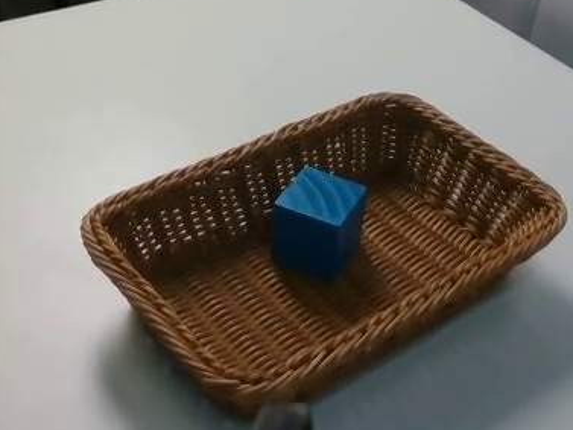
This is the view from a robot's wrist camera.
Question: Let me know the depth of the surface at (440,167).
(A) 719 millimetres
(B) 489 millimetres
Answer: A

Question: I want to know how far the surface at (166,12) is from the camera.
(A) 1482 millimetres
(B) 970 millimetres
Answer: B

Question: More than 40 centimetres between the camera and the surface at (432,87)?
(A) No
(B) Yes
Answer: B

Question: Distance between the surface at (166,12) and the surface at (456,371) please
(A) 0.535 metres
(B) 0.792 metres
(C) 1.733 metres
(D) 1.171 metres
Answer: A

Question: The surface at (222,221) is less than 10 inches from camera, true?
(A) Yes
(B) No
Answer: B

